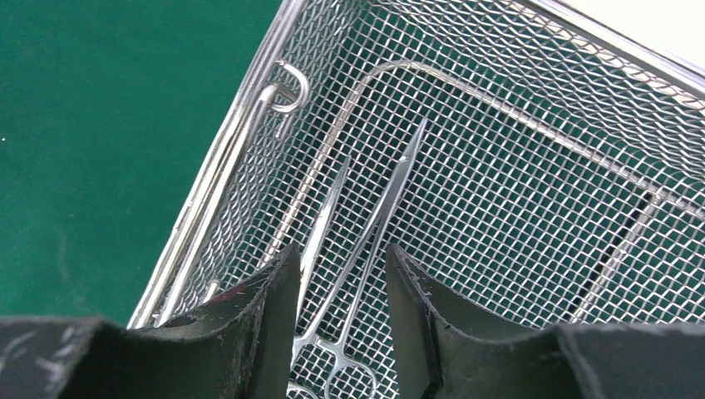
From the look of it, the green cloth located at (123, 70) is 20.2 centimeters from the camera.
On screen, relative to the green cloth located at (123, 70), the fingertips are lower.
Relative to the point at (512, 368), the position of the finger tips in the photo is higher.
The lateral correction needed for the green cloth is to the left.
